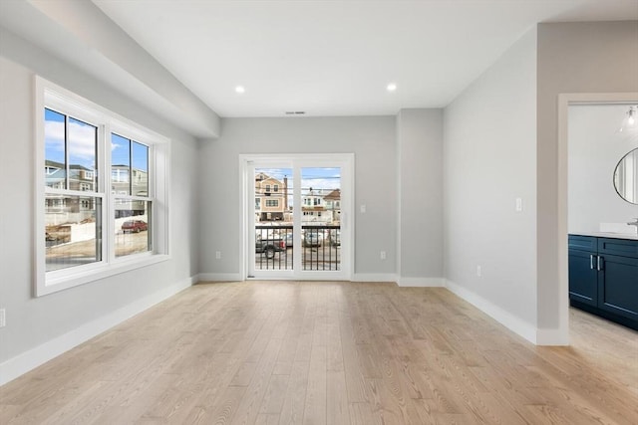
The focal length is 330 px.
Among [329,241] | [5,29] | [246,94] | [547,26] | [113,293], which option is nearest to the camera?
[5,29]

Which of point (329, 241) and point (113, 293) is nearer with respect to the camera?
point (113, 293)

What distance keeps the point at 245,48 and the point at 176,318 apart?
9.26ft

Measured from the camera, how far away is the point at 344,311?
3.75 meters

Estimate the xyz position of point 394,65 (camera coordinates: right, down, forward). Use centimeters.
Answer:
(79, -156, 348)

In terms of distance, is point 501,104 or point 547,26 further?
point 501,104

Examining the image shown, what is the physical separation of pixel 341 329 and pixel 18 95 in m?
3.11

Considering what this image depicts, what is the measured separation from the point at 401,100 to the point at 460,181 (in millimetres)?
1377

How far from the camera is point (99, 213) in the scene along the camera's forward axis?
327 centimetres

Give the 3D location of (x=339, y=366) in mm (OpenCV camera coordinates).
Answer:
(148, 1119, 2385)

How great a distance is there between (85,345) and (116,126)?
2.17 metres

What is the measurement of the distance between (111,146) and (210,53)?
1.41m

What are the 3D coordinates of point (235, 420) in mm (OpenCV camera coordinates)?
(-447, 1120, 1770)

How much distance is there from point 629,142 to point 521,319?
2.71m

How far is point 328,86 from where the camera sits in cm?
403

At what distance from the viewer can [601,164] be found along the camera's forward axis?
13.3 feet

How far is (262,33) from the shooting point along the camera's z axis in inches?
112

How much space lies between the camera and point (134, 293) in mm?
3629

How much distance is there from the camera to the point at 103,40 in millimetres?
2523

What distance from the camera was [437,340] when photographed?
2873mm

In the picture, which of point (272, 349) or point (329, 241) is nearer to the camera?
point (272, 349)

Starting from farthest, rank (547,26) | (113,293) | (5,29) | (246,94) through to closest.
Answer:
(246,94), (113,293), (547,26), (5,29)

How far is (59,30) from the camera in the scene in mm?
2174
